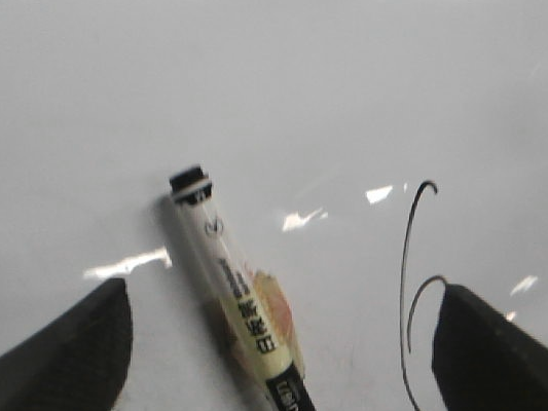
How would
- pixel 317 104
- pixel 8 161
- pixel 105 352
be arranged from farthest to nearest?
1. pixel 317 104
2. pixel 8 161
3. pixel 105 352

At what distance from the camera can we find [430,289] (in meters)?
0.271

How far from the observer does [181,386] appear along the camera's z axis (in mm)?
204

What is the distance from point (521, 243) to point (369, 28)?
0.531ft

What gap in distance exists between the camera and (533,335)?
309 millimetres

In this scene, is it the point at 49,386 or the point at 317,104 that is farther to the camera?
the point at 317,104

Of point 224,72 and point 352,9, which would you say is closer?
point 224,72

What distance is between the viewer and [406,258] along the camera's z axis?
0.264m

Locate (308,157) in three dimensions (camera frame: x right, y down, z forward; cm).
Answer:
(1.6, -2.2, 23.6)

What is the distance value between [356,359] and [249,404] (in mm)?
57

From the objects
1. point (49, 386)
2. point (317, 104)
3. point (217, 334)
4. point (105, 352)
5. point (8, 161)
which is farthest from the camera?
point (317, 104)

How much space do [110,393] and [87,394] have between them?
0.45 inches

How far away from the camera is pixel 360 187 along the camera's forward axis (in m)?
0.250

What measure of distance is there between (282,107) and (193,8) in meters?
0.057

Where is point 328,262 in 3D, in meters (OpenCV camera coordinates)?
(0.026, 0.027, 0.239)

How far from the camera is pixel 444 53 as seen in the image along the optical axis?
28.2 centimetres

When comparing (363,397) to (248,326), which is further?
(363,397)

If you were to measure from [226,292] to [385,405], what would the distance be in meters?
0.116

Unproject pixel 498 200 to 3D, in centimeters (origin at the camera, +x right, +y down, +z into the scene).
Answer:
(13.4, -0.3, 30.1)

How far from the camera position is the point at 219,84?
0.705 ft

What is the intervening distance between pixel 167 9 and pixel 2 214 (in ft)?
0.326

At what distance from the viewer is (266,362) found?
0.189 meters

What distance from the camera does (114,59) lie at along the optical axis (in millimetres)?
194
